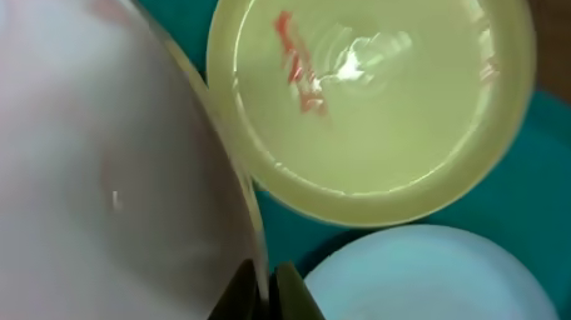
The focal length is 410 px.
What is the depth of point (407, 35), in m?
0.24
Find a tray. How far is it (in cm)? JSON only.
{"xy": [557, 205], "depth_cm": 26.0}
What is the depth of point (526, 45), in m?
0.24
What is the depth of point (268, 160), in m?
0.24
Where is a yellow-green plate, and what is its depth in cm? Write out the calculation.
Position in the image: (371, 43)
Edges: (208, 68), (534, 68)
Apparent size = 534 − 208 = 326 px
Actual size ≈ 19.5 cm
Depth = focal length × actual size / apparent size = 410 × 19.5 / 326 = 24.5 cm
